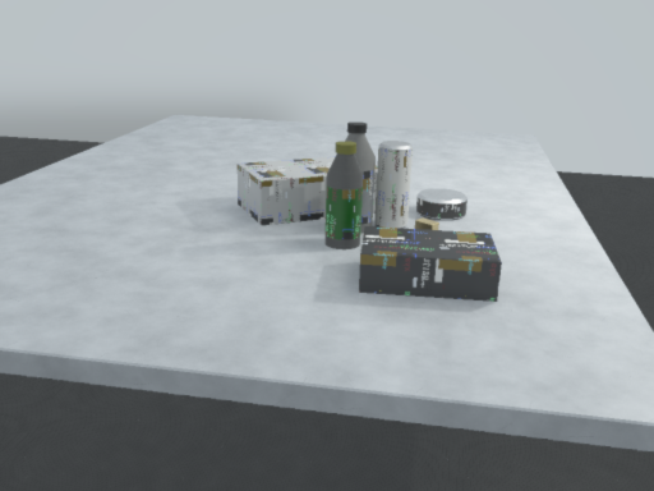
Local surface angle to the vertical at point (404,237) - 90°
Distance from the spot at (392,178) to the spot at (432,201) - 11.1 cm
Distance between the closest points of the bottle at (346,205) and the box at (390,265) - 5.0 cm
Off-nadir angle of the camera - 70°
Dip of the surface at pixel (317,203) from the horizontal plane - 90°
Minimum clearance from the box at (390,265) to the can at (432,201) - 20.7 cm
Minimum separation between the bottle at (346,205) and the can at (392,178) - 7.0 cm
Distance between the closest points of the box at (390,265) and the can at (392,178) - 14.2 cm
